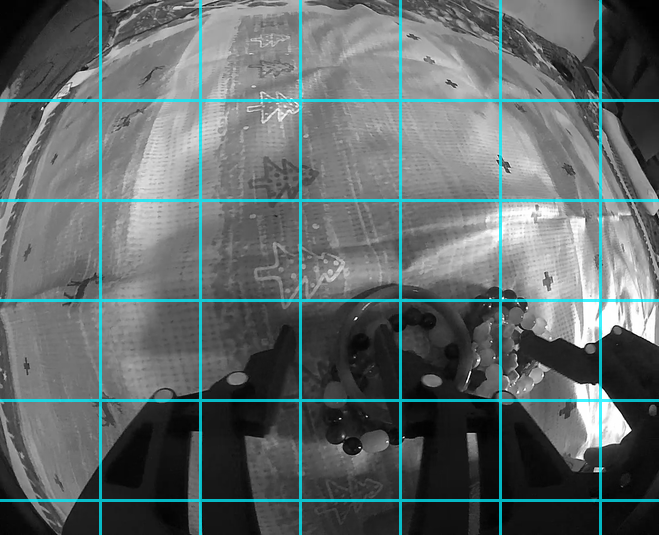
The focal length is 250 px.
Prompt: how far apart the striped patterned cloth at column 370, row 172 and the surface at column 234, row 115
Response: 110 millimetres.

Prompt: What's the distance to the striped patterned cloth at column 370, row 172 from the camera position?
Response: 150 millimetres.

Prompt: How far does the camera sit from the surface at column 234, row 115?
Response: 150 millimetres.

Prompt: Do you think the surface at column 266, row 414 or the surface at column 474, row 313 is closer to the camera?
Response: The surface at column 266, row 414.

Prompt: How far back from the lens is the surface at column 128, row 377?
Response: 93 millimetres.

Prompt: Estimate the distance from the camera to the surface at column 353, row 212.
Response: 141 millimetres.

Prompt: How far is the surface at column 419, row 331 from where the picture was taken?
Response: 133 millimetres.

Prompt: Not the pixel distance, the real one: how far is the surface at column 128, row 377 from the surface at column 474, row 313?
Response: 204 millimetres.

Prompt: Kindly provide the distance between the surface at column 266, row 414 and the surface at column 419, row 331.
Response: 96 millimetres.

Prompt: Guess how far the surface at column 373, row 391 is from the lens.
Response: 121 millimetres.

